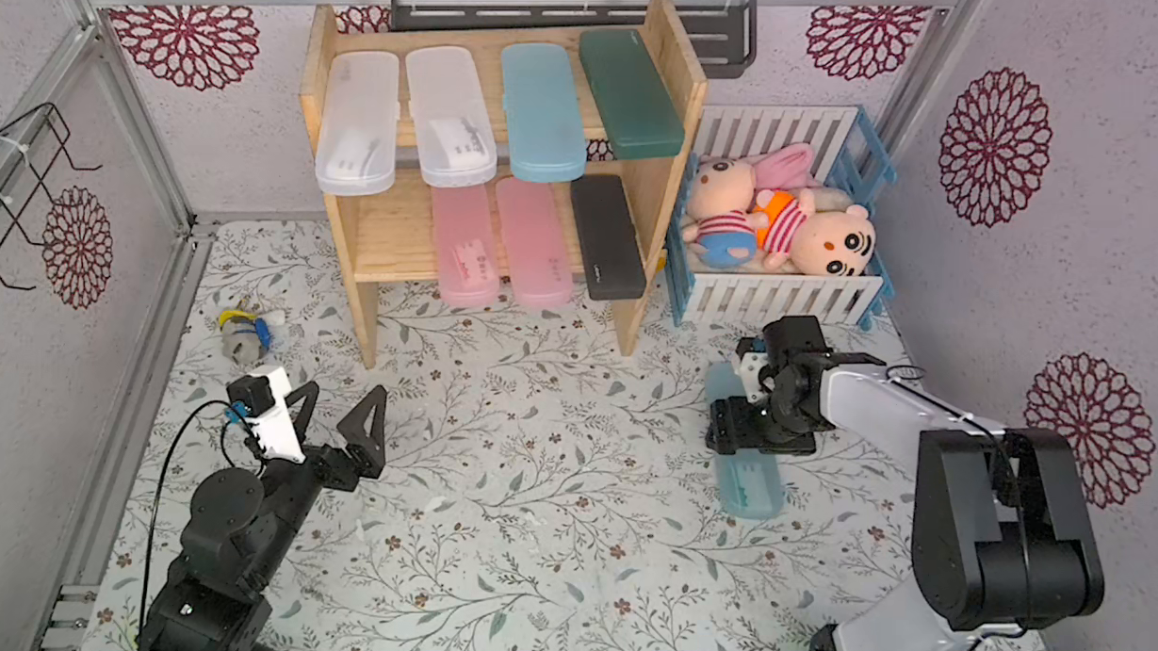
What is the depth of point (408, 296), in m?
1.132
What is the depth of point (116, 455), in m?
0.974
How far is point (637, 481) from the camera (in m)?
0.928
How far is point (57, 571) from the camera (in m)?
0.903
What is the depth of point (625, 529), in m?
0.886
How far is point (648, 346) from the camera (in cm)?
106.6
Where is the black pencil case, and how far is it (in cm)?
(611, 248), 89.6 cm
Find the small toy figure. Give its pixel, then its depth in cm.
(245, 338), 101.8 cm
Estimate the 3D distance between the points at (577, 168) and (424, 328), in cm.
49.8
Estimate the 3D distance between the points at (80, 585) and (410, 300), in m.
0.577
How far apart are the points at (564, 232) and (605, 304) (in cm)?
24.0
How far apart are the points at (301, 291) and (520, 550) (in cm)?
53.7
